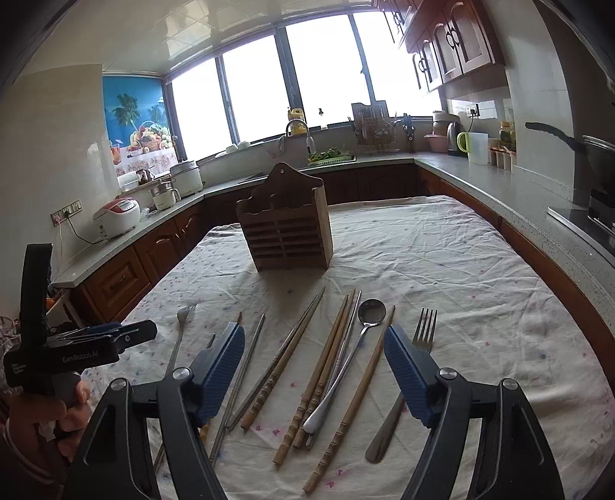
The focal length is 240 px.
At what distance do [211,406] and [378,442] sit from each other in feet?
0.506

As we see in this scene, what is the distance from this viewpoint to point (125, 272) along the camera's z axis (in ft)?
2.943

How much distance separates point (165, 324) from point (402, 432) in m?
0.384

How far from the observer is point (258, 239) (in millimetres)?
416

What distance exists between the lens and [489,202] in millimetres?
447

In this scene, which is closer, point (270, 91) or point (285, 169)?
point (285, 169)

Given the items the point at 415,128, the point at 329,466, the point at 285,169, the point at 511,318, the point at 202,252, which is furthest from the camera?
the point at 415,128

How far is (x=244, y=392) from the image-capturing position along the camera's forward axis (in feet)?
0.717

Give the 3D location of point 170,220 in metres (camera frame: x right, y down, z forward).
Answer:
(-0.857, -0.262, 1.233)

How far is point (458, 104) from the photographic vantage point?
1283mm

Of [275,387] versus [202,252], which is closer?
[275,387]

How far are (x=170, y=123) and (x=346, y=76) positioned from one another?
185.8 centimetres

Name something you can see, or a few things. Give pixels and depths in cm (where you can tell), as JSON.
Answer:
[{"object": "spoon", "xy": [346, 365], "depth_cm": 22.7}, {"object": "kettle", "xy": [454, 133]}, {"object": "grey counter", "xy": [481, 181], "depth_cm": 57.6}, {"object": "slatted wooden utensil holder", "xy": [286, 235], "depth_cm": 39.5}, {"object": "sink", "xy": [308, 146], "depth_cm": 164.9}]

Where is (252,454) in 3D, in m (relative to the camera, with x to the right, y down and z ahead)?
(-0.053, 0.168, 0.154)

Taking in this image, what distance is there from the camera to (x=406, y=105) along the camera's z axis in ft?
5.201

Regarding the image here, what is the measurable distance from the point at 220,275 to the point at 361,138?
1.513 metres

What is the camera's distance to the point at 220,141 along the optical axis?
79.93 inches

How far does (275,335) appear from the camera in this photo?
0.954 ft
